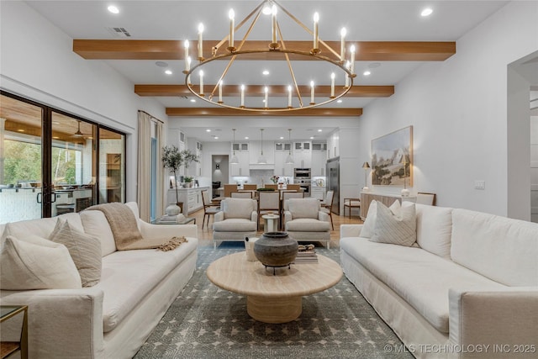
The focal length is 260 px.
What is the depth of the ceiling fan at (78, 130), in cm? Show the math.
Endpoints: (80, 121), (76, 136)
Actual size ≈ 25.4 cm
Size in pixels = √((80 - 76)² + (136 - 121)²) = 16 px
Depth = focal length × actual size / size in pixels = 260 × 25.4 / 16 = 412.8 cm
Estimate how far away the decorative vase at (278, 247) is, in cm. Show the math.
Endpoints: (253, 249), (298, 249)
Actual size ≈ 35.5 cm
Size in pixels = 298 - 253 = 45 px
Depth = focal length × actual size / size in pixels = 260 × 35.5 / 45 = 205.1 cm
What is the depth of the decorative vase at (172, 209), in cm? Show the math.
Endpoints: (165, 209), (181, 209)
Actual size ≈ 24.1 cm
Size in pixels = 181 - 165 = 16 px
Depth = focal length × actual size / size in pixels = 260 × 24.1 / 16 = 391.6 cm
